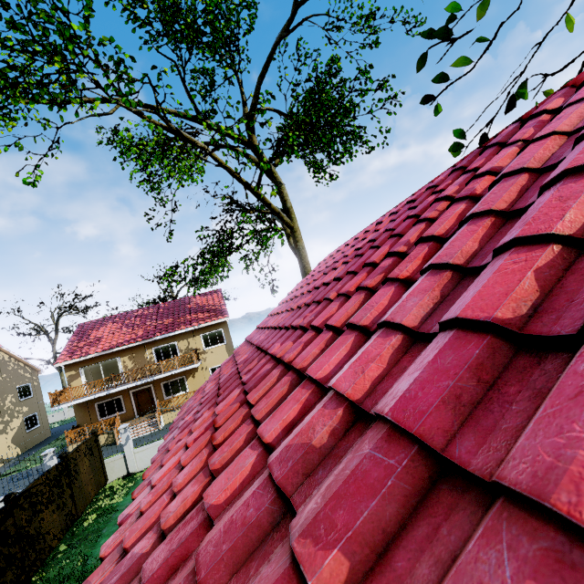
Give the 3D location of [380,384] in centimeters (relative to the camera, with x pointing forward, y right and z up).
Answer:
(143, 43, -45)

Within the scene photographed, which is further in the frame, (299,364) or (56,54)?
(56,54)

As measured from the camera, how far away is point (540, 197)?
1.49m

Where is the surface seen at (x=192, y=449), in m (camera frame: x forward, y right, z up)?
(3.16, -1.08, -1.70)

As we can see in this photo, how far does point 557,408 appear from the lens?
66 centimetres

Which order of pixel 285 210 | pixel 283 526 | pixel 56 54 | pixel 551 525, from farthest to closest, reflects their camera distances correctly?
pixel 285 210 > pixel 56 54 > pixel 283 526 > pixel 551 525

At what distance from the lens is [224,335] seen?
26016 mm

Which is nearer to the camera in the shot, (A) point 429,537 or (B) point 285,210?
(A) point 429,537

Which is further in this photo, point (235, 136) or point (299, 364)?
point (235, 136)

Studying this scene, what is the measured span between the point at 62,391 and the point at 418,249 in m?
25.8

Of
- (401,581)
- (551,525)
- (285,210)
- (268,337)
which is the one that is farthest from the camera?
(285,210)

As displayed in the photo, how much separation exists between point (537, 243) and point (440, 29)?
367 centimetres

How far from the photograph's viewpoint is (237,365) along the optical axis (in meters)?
5.35

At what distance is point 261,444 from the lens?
73.8 inches

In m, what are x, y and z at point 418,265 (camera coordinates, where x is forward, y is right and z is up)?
(2.21, 0.96, 0.20)

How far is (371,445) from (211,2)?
20.0 m

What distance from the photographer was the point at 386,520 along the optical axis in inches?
33.1

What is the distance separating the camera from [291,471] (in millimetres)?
1351

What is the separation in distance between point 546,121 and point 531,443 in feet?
10.9

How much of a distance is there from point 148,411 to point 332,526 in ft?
90.5

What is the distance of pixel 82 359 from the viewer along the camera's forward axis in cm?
2288

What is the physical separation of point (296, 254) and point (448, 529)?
23.1 m

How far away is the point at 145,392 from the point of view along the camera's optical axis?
79.4ft
